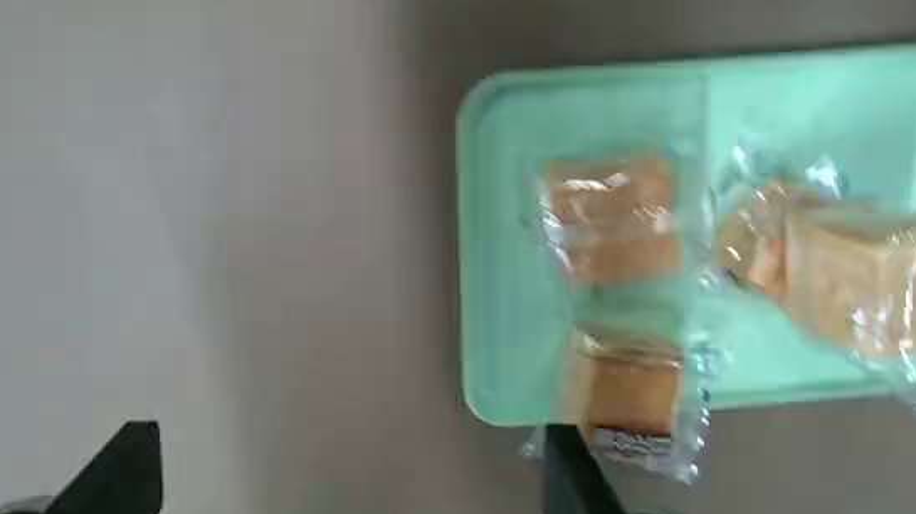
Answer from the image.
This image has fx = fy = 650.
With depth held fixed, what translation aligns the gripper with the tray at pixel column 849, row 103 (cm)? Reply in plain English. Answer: 30.2 centimetres right and 9.4 centimetres up in the end effector's frame.
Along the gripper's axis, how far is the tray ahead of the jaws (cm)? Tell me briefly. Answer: Around 28.4 centimetres forward.
